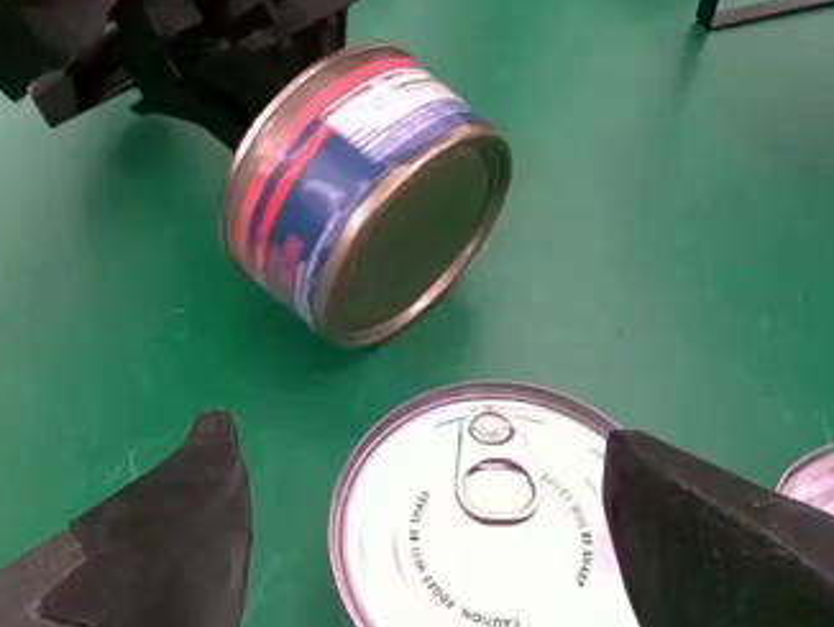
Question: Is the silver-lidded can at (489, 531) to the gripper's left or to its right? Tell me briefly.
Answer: Relative to the gripper, the silver-lidded can at (489, 531) is on the right.

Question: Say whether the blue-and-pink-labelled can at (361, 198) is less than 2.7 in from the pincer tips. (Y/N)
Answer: N.

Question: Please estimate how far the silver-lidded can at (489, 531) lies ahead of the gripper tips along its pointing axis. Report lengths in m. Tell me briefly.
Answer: To be level with the silver-lidded can at (489, 531), the gripper must still advance 0.077 m.

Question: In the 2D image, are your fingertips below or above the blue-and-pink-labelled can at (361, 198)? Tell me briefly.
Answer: In the 2D image, the fingertips are below the blue-and-pink-labelled can at (361, 198).

